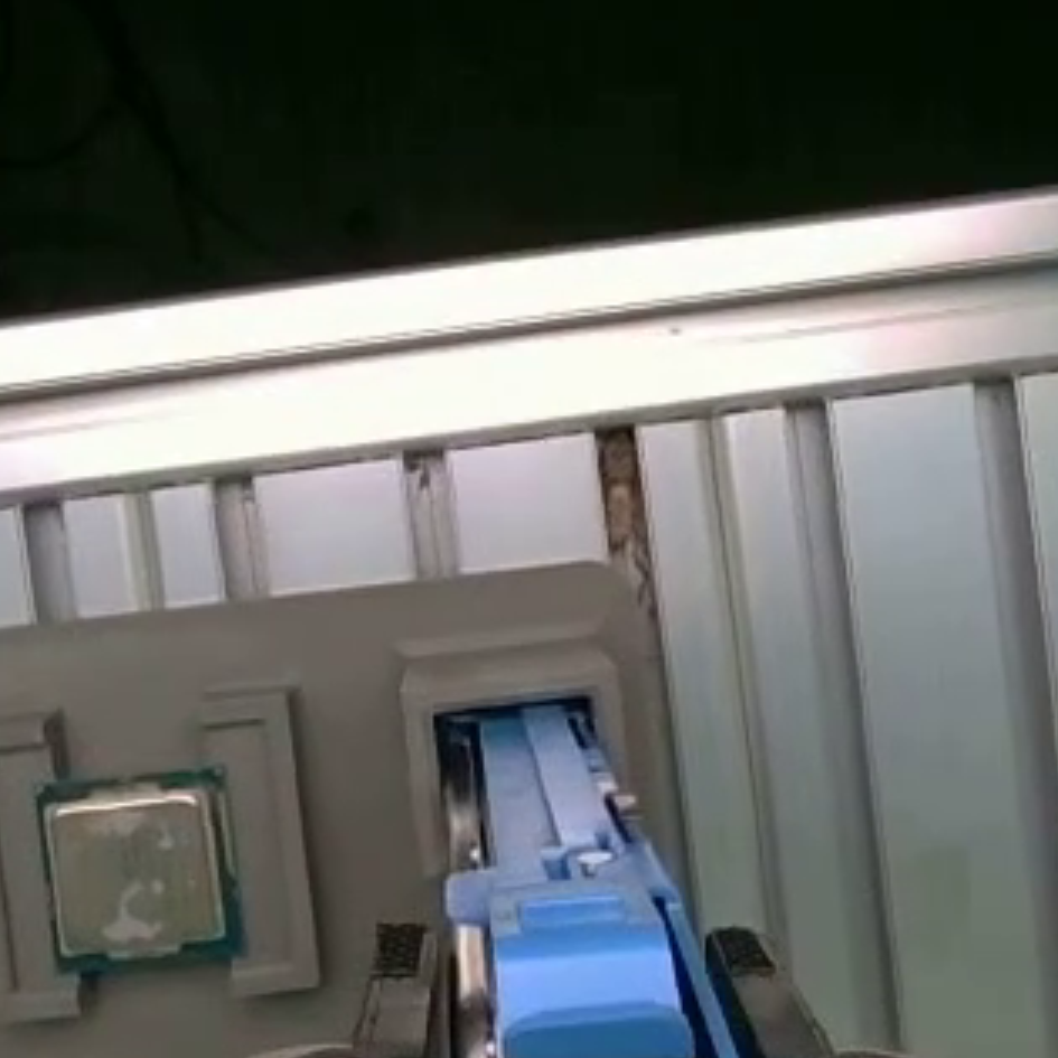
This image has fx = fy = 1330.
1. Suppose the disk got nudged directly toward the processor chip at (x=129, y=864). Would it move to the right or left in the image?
left
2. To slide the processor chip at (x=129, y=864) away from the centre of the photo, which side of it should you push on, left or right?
right
